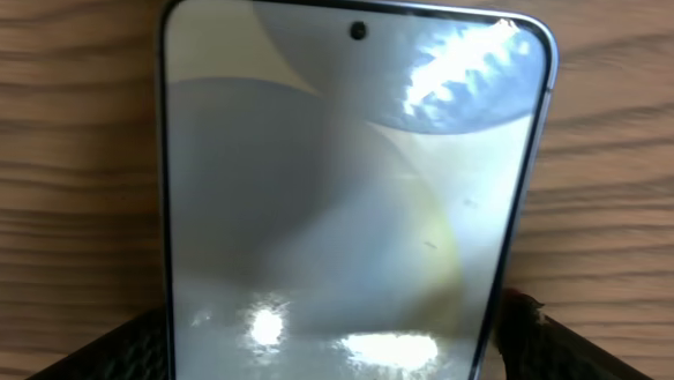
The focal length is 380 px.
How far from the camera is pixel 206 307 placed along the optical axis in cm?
8.2

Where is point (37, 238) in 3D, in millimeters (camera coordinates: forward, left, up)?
(87, 72, -12)

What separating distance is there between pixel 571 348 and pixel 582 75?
5.6 cm

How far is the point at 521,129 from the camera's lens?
74mm

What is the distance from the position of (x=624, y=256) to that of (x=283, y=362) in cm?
8.6

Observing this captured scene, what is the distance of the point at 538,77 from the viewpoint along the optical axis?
0.235 feet

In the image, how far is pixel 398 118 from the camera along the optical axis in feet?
0.235

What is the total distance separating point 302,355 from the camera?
3.40 inches

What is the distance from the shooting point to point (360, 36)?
68 millimetres

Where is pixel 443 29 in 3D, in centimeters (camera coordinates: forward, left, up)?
(6.8, -1.9, 2.9)

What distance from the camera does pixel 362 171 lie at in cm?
7.4

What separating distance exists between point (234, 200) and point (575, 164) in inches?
2.97

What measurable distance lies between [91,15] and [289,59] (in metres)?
0.043

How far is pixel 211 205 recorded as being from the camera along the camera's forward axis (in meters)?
0.076

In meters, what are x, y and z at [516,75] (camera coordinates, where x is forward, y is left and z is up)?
(0.071, -0.034, 0.021)

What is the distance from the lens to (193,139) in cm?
7.2

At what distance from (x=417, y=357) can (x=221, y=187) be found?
0.195 feet

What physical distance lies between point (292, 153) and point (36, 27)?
5.9cm
